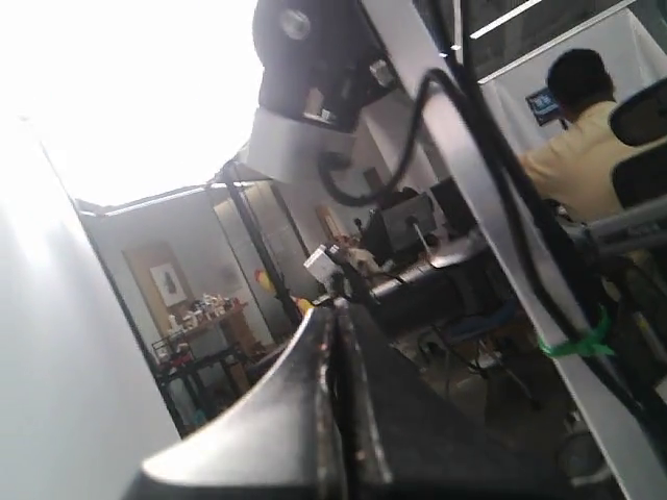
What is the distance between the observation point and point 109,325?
3.339ft

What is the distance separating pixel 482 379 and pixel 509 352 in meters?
0.272

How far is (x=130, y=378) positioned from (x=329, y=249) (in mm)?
722

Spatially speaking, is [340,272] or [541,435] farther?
[541,435]

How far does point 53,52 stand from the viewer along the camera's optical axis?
806 mm

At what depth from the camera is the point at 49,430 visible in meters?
0.845

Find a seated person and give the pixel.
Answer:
(584, 146)

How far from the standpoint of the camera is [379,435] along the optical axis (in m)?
0.066

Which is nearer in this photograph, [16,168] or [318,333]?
[318,333]

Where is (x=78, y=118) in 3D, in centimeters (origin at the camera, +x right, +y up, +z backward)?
(-46.6, 20.1, -95.4)

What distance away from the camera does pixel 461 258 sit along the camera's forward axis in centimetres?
48.5

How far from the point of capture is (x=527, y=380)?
3.191m

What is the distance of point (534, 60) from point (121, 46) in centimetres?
300.6

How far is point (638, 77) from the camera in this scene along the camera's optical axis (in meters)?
2.943

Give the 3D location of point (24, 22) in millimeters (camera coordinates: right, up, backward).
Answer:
(-443, 296, -747)

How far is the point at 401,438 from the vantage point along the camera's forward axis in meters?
0.065

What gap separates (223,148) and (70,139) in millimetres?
290

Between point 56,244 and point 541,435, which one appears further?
point 541,435
